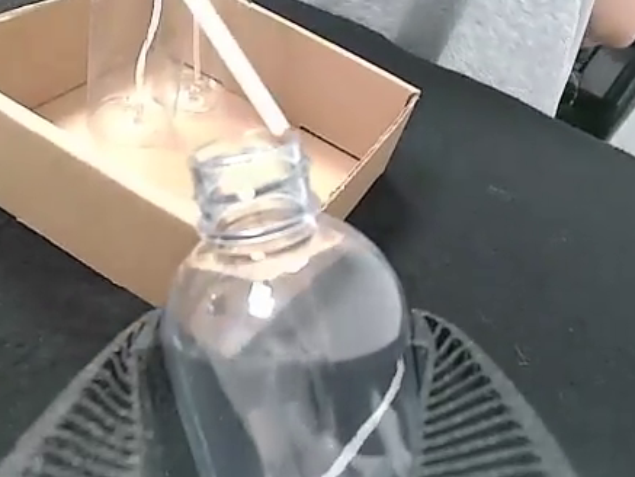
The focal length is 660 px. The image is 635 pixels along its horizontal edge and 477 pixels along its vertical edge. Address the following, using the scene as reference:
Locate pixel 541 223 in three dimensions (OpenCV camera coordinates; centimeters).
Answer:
(11.0, -0.8, 32.9)

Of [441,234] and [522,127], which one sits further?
[522,127]

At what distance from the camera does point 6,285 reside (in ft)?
0.754

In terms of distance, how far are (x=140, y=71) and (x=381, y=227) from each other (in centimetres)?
13.0

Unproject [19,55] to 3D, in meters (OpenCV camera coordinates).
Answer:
(-0.130, -0.080, 0.284)

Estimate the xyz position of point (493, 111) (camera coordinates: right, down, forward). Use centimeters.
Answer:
(10.4, -7.5, 39.0)

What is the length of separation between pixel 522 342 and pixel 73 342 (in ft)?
0.570

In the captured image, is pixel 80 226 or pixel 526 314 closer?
pixel 80 226

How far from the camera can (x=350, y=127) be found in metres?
0.320

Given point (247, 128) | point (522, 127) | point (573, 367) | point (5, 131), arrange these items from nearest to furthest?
1. point (5, 131)
2. point (573, 367)
3. point (247, 128)
4. point (522, 127)

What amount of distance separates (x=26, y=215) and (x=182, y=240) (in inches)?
2.78

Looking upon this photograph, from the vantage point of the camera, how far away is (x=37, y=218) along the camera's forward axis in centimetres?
24.6

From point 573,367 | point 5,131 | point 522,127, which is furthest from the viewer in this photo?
point 522,127

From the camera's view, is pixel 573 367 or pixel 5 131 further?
pixel 573 367

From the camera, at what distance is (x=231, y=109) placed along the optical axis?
1.084 feet

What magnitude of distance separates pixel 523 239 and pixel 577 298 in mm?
37

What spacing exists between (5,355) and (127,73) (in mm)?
138

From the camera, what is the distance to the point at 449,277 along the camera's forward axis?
0.944 feet

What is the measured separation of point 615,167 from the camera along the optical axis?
381 millimetres

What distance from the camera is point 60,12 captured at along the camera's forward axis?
0.296 m

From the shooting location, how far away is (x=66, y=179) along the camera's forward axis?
0.228 m

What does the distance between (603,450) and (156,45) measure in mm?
244

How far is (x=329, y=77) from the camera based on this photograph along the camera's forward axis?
31.2 cm
